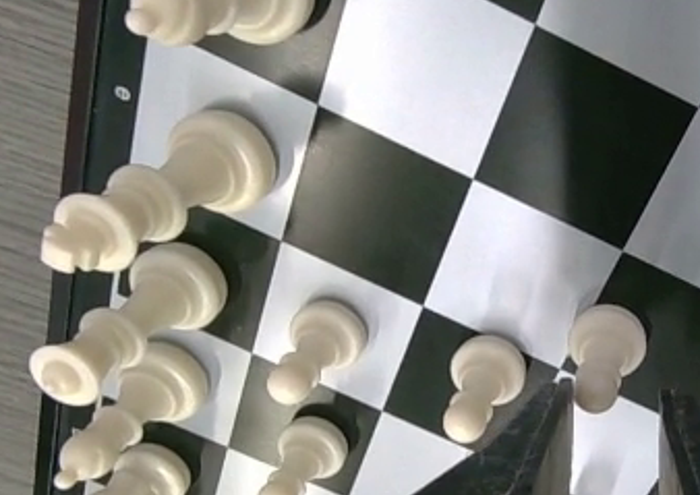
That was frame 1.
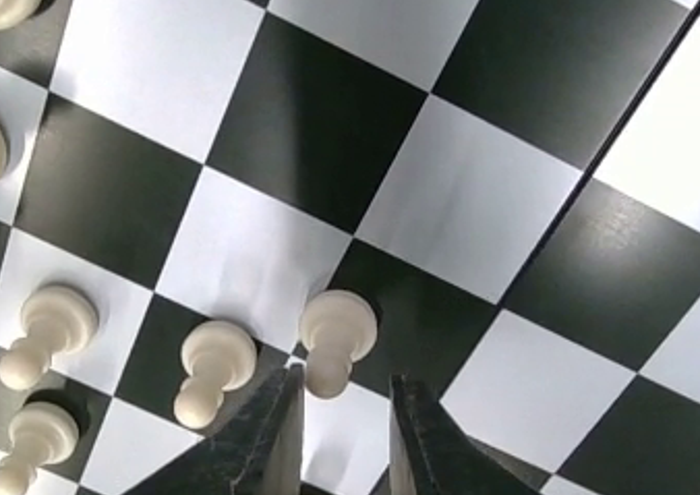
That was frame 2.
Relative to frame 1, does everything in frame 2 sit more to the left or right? Left
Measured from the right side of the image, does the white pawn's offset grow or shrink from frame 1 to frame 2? Grow
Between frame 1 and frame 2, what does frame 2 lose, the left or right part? Left
